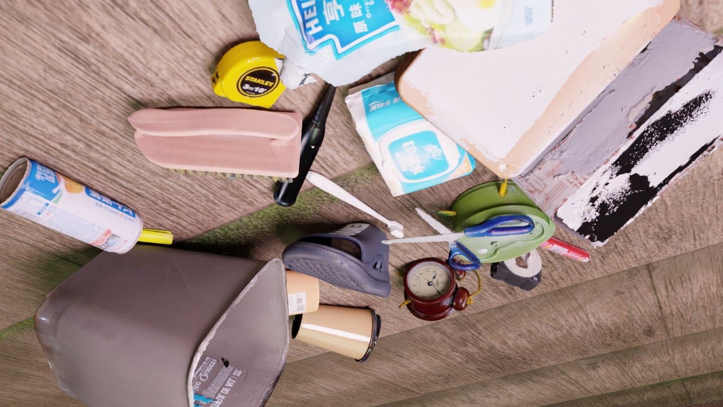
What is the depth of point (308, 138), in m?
0.489
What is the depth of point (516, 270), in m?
0.711
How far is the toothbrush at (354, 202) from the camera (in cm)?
62.0
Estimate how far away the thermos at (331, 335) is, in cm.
87.1
